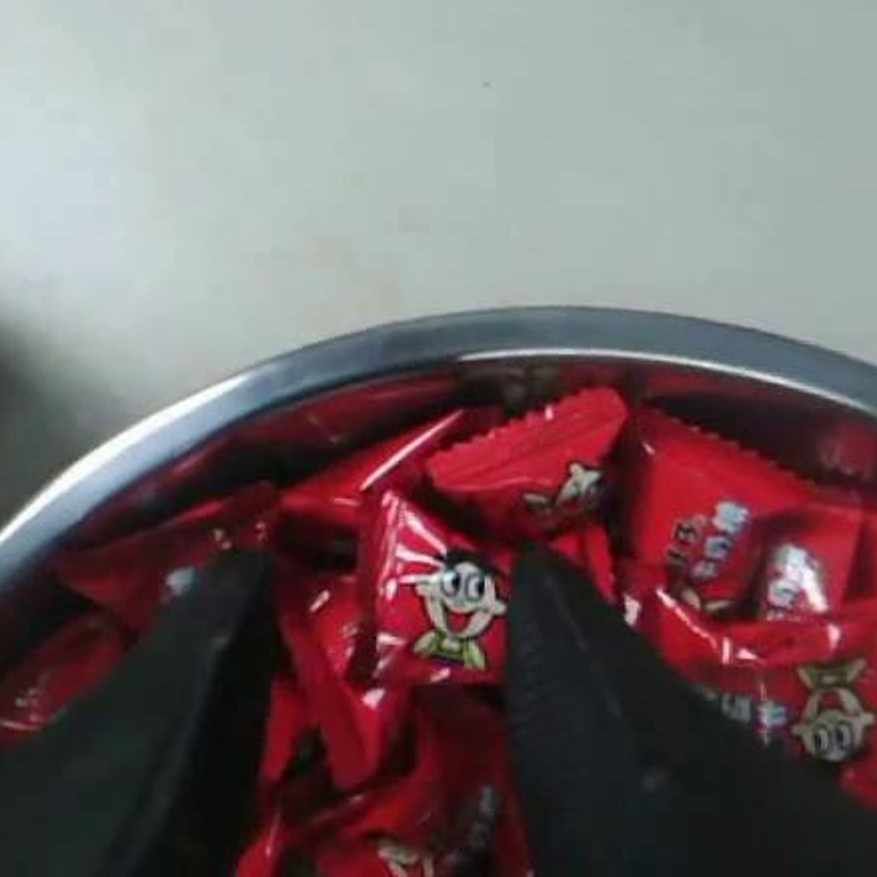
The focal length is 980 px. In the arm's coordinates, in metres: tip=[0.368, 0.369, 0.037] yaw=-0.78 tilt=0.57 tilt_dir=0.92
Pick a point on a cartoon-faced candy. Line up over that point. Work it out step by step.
Cartoon-faced candy: pixel (453, 597)
Where the gripper would land: (400, 608)
Gap right in the image ≈ 0.007 m
Gap up in the image ≈ 0.001 m
Image right, in the arm's axes = (cos(yaw), sin(yaw)) = (cos(-0.78), sin(-0.78)) = (0.711, -0.703)
Image up, in the arm's axes = (-sin(yaw), cos(yaw)) = (0.703, 0.711)
Move = gap right * image right + gap up * image up = 0.007 * (0.711, -0.703) + 0.001 * (0.703, 0.711) = (0.006, -0.004) m
New position = tip + move = (0.368, 0.369) + (0.006, -0.004) = (0.374, 0.365) m
Length of the move = sqrt(0.006^2 + (-0.004)^2) = 0.007 m
Lined up before the move (within 0.02 m)? 0.007 < 0.02, so yes
